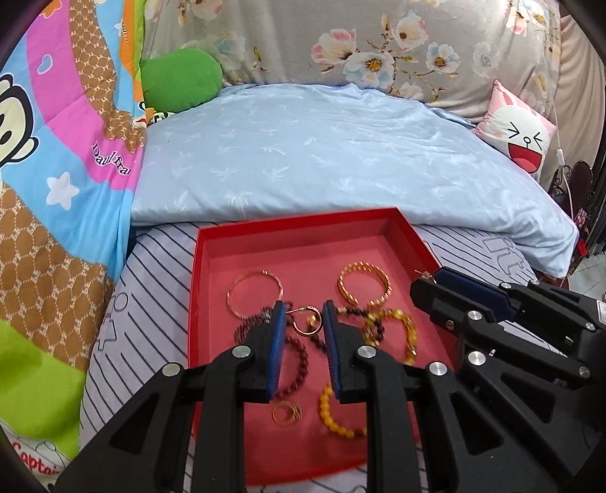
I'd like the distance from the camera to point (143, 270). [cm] 25 cm
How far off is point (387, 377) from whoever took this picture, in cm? 6 cm
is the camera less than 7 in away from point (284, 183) no
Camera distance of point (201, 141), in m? 0.42 m
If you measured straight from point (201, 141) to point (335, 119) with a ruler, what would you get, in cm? 35 cm
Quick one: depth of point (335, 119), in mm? 552 mm
